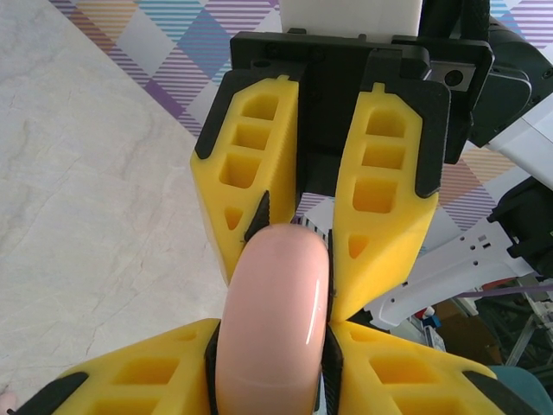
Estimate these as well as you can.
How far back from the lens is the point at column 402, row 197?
That's 84 millimeters.
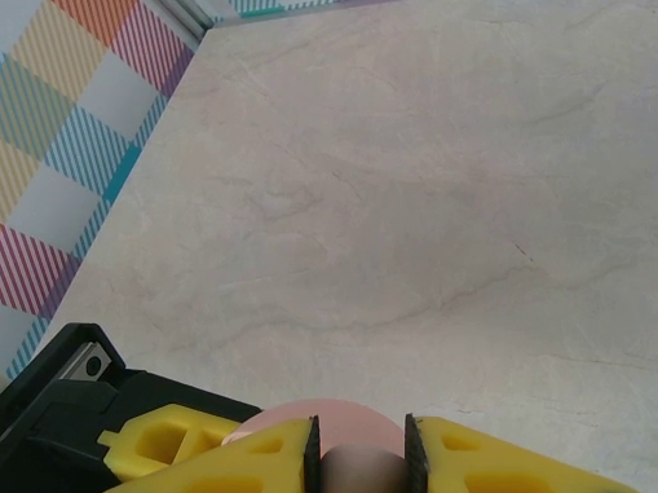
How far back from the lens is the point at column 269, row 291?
That's 451 millimeters.
